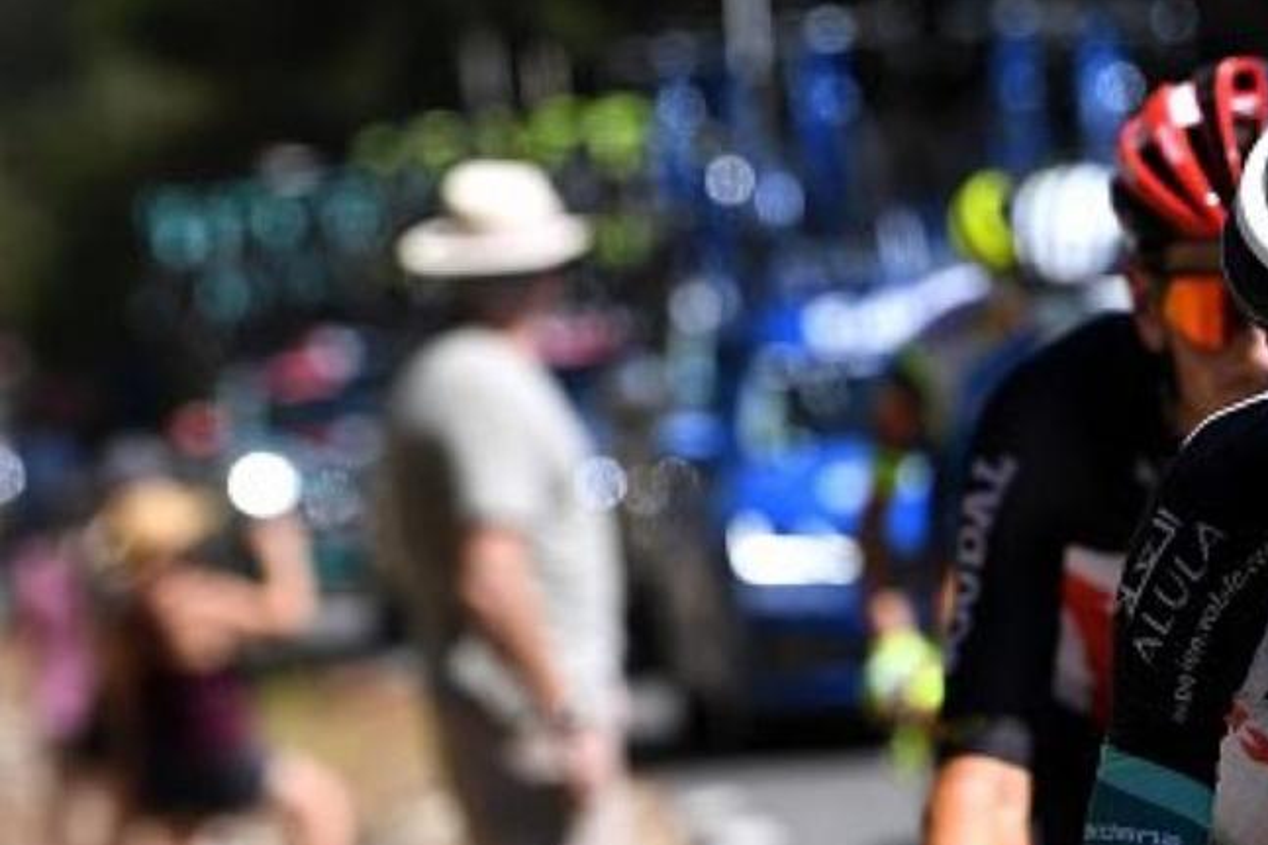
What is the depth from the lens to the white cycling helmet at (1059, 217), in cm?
2015.6
